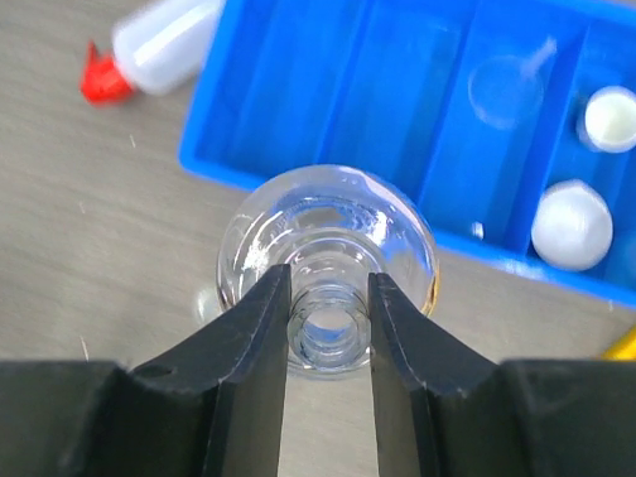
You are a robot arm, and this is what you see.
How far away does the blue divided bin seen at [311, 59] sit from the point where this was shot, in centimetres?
Around 41.9 cm.
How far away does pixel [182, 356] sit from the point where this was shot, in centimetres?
Around 8.2 cm.
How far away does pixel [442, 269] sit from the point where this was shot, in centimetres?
Around 41.4 cm.
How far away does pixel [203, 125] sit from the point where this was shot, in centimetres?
Around 34.7 cm.
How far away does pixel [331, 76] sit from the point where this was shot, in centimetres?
Around 41.7 cm.
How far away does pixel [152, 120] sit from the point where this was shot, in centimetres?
Around 43.1 cm.
